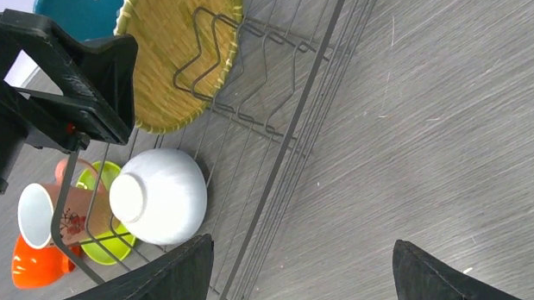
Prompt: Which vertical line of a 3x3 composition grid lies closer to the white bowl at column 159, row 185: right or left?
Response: left

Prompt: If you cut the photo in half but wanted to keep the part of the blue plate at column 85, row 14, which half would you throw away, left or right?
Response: right

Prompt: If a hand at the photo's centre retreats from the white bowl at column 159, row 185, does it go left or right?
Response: right

